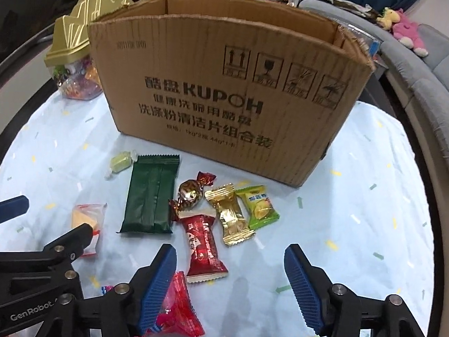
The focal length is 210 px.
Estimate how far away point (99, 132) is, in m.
0.237
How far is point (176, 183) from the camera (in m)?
0.209
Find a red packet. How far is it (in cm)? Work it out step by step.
Location: (203, 246)
Edge pixels: (196, 214), (208, 280)
Size in the image = √((208 − 196)² + (280 − 214)²) = 67 px
Physical size ≈ 5.7 cm
Distance from the camera = focal length × physical size / size in the image = 210 × 5.7 / 67 = 17.9 cm
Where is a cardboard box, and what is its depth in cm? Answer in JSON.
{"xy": [227, 99], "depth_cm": 14.7}
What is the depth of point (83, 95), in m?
0.263
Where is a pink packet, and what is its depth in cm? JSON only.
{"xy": [176, 314], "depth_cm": 13.3}
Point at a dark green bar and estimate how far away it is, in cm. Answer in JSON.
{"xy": [152, 194], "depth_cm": 19.1}
